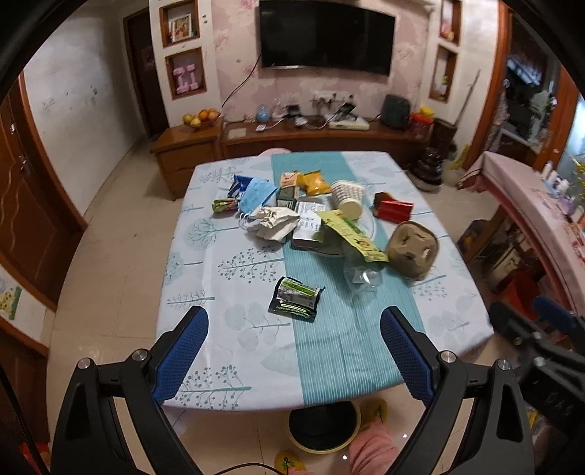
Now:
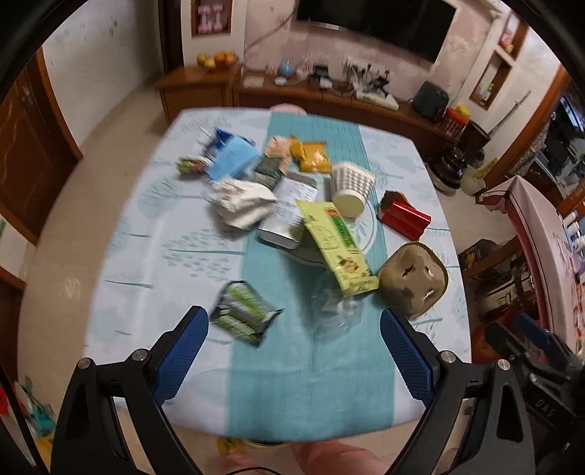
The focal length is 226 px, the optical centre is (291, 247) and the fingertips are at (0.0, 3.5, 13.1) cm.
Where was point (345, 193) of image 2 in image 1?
[346, 201]
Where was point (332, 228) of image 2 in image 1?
[344, 224]
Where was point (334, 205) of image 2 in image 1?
[341, 211]
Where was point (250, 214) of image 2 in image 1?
[283, 229]
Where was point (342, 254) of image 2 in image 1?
[356, 238]
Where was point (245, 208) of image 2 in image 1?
[279, 224]
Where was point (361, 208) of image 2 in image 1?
[360, 210]
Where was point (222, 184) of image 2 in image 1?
[257, 211]
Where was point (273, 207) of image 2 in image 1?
[298, 222]
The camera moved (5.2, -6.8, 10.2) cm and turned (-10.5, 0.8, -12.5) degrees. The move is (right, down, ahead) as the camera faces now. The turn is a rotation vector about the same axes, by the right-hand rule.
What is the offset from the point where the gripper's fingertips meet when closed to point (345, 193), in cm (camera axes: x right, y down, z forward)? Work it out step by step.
In image 1: (346, 201)
Lens distortion: small
Without the rotation = (346, 201) rotated by (10.5, -0.8, 12.5) degrees = (359, 170)
Shift in y = 170 - 193 = -23 px
Pixels from centre = 170 - 247 = -77 px
Depth = (focal length × move down - pixels from centre × move ahead) / shift = (226 × (-6.8) - (-77) × 10.2) / (-23) = (-1536.8 - (-785.4)) / (-23) = -751.4 / (-23) = 32.7 cm
Right of the camera ≈ 8.1 cm
Down from the camera ≈ -8.2 cm
Offset = (right, down, depth) - fingertips = (8.1, -8.2, 32.7) - (0.0, 3.5, 13.1) = (8.1, -11.7, 19.6) cm
Is that point where the fingertips would close? no
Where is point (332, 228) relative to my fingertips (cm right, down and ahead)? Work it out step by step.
In image 1: (344, 224)
Lens distortion: small
Without the rotation = (344, 224) rotated by (10.5, -0.8, 12.5) degrees = (351, 194)
Shift in y = 194 - 228 = -34 px
Pixels from centre = 194 - 247 = -53 px
Depth = (focal length × move down - pixels from centre × move ahead) / shift = (226 × (-6.8) - (-53) × 10.2) / (-34) = (-1536.8 - (-540.6)) / (-34) = -996.2 / (-34) = 29.3 cm
Right of the camera = (x - centre x) × depth / focal length = (332 - 291) × 29.3 / 226 = 5.3 cm
Down from the camera = (y - centre y) × depth / focal length = (228 - 247) × 29.3 / 226 = -2.5 cm
Offset = (right, down, depth) - fingertips = (5.3, -2.5, 29.3) - (0.0, 3.5, 13.1) = (5.3, -6.0, 16.2) cm
Is that point where the fingertips would close? no
